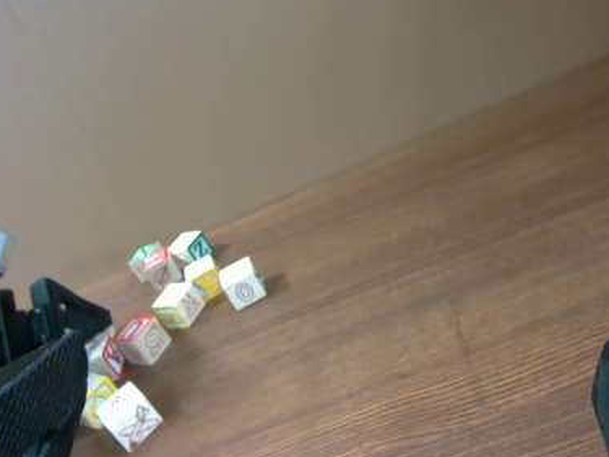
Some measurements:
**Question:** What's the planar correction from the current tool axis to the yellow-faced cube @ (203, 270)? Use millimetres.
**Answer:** Move the gripper 132 mm to the left and 221 mm down.

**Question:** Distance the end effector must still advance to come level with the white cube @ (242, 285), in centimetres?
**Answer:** 30.7 cm along the approach axis.

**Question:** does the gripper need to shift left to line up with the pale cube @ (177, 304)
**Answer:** Yes

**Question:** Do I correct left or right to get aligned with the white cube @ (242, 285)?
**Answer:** It's left for the white cube @ (242, 285).

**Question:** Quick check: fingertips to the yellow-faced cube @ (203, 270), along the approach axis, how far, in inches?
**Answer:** Approx. 13.4 in.

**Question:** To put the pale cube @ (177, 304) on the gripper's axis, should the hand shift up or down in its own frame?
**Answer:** For pointing at the pale cube @ (177, 304), the required vertical shift in the gripper's frame is down.

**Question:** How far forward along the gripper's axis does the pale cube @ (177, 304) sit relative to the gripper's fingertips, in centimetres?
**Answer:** Close to 30.7 cm.

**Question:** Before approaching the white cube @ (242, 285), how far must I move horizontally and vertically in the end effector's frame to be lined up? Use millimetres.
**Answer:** In the end effector's frame, pointing the fingers straight at the white cube @ (242, 285) calls for a shift of 88 mm to the left and 212 mm down.

